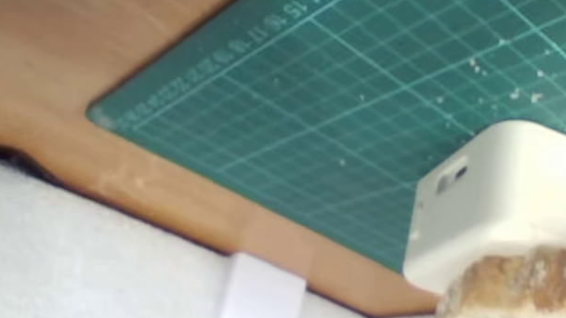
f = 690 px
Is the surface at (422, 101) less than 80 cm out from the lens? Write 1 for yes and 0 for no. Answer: 1
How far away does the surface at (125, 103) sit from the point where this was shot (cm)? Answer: 40.4
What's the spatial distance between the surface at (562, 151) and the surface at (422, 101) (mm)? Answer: 70
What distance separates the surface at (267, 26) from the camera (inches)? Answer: 12.1
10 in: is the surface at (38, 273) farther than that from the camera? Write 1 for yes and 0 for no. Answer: 1
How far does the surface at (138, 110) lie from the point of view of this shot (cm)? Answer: 40.7
